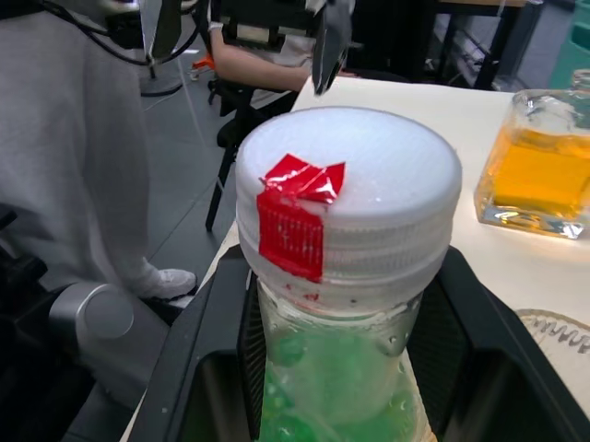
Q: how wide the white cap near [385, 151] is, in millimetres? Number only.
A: 36
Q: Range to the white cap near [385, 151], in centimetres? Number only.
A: 6.2
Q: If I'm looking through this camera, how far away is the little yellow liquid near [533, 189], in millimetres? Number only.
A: 324
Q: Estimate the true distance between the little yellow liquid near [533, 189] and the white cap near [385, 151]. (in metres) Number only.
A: 0.329
